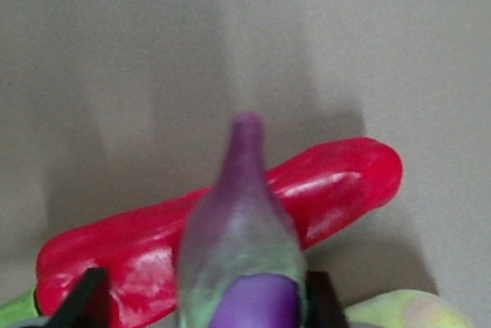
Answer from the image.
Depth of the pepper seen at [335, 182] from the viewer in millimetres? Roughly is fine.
153 mm

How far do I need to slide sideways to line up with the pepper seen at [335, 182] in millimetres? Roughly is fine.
41 mm to the right

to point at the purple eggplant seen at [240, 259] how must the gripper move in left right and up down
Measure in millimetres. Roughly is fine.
11 mm to the right, 32 mm up

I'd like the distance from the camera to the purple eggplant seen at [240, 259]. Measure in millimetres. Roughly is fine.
125 mm

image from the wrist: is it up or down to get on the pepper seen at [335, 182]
Up

